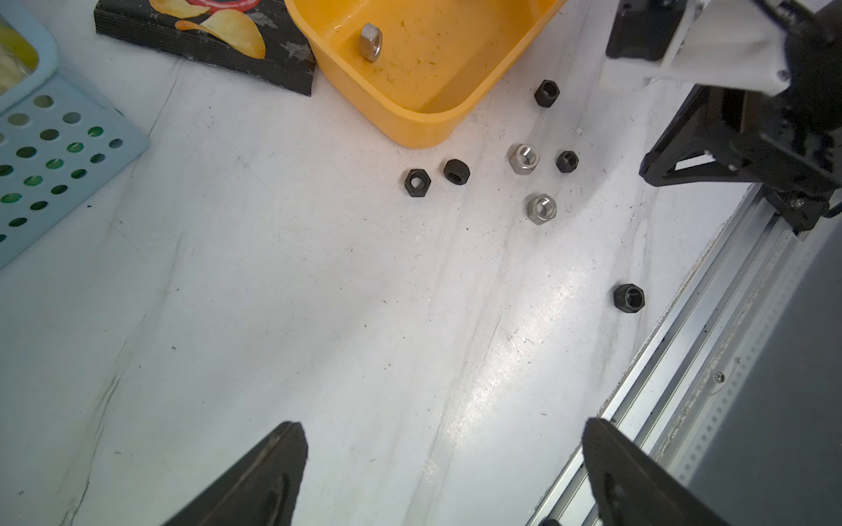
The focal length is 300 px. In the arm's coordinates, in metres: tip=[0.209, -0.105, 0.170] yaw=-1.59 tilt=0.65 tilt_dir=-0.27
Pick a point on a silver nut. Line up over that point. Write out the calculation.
Silver nut: at (369, 42)
Spot straight below the gripper: (397, 358)
Offset right in the picture ≈ -0.030 m
Offset up in the picture ≈ 0.248 m
Picture right, in the arm's axes = (cos(yaw), sin(yaw)) = (cos(-1.59), sin(-1.59)) = (-0.019, -1.000)
Picture up, in the arm's axes = (-sin(yaw), cos(yaw)) = (1.000, -0.019)
Move = offset right × picture right + offset up × picture up = -0.030 × (-0.019, -1.000) + 0.248 × (1.000, -0.019) = (0.249, 0.025) m
New position = tip + move = (0.209, -0.105) + (0.249, 0.025) = (0.458, -0.080) m
Distance to move = √(0.249² + 0.025²) = 0.250 m
Lined up before the move (within 0.02 m)? 0.250 ≥ 0.02, so no
